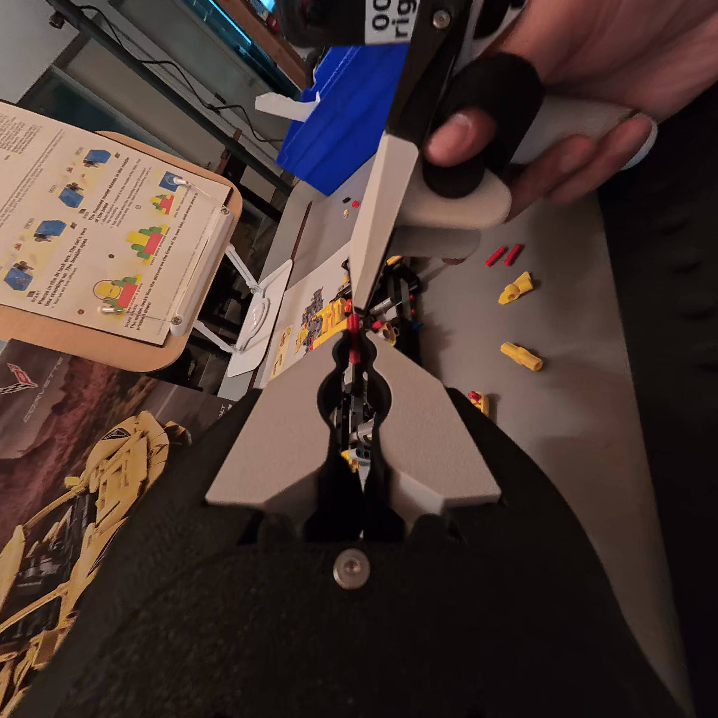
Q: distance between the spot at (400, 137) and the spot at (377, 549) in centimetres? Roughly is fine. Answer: ~13 centimetres
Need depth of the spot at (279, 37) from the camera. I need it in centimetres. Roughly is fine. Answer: ~327 centimetres
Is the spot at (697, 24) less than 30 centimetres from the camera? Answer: yep
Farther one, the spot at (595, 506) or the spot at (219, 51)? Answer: the spot at (219, 51)
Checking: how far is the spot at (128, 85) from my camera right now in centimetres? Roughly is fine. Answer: ~345 centimetres
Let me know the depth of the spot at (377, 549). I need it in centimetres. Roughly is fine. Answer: ~5 centimetres
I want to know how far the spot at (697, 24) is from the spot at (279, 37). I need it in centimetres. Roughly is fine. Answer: ~471 centimetres
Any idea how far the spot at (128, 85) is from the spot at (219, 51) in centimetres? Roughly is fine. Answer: ~165 centimetres
